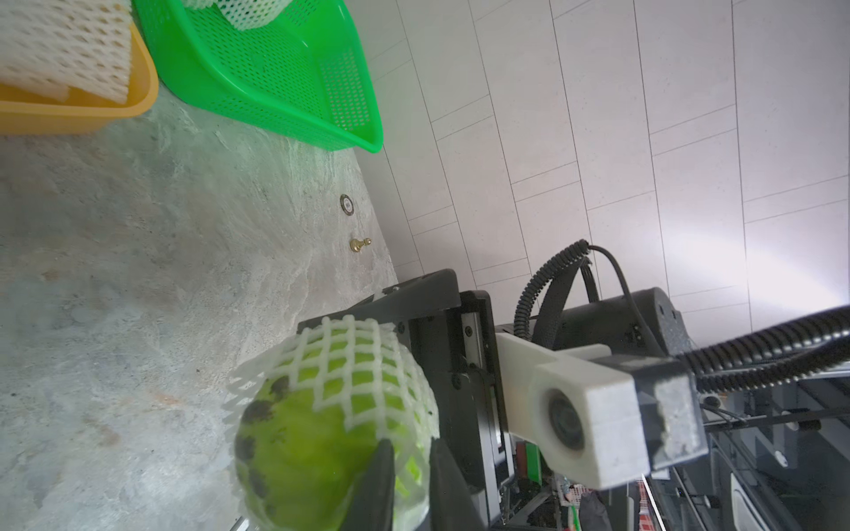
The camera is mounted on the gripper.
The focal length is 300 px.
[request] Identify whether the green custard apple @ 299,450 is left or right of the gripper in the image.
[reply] Left
